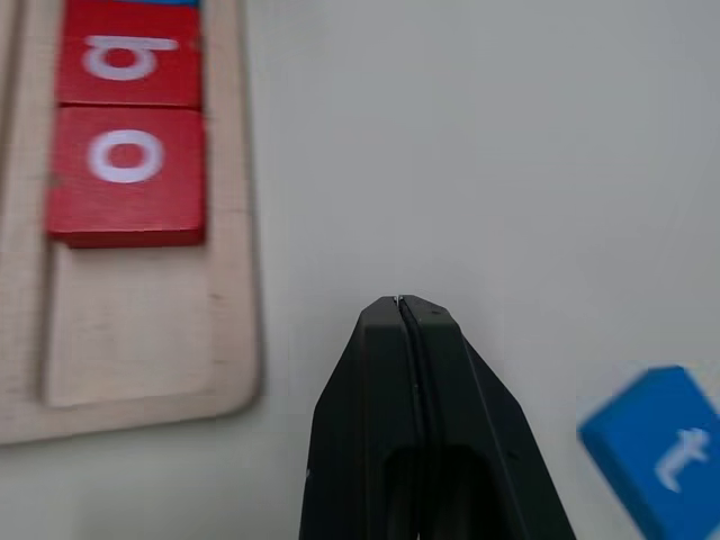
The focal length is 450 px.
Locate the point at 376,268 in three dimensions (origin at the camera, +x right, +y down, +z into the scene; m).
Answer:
(0.005, 0.000, 0.108)

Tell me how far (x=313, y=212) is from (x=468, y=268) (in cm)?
4.2

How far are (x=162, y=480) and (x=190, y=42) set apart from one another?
10.2 centimetres

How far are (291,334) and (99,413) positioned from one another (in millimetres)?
40

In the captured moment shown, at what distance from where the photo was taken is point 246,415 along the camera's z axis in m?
0.091

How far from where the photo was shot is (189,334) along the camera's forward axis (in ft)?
0.307

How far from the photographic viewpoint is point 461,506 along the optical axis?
60 millimetres

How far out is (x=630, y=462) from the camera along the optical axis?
0.098 metres

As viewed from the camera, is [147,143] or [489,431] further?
[147,143]

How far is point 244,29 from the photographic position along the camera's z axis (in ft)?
0.387

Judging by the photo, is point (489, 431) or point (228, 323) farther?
point (228, 323)

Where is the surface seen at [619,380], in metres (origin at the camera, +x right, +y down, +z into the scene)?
(0.067, 0.028, 0.112)

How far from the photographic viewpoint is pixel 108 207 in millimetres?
95

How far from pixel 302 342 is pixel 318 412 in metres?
0.030

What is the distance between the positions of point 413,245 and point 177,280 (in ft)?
0.184

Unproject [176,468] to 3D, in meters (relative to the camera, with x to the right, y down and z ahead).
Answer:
(-0.035, 0.039, 0.086)

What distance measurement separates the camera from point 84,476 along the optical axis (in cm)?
8.2

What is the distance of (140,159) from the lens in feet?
0.324

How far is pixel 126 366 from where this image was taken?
0.089 m
